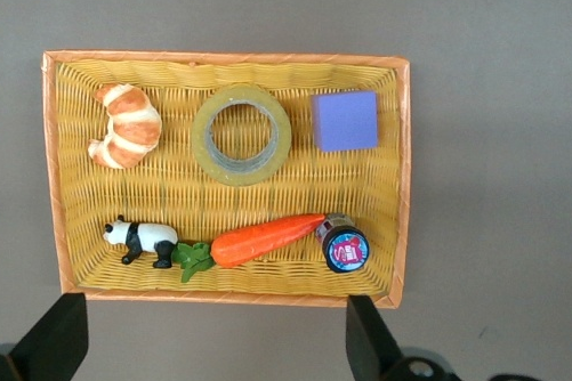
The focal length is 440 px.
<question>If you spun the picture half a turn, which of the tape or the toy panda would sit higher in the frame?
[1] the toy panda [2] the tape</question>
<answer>[1] the toy panda</answer>
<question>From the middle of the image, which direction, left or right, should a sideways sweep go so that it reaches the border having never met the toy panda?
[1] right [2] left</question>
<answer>[1] right</answer>
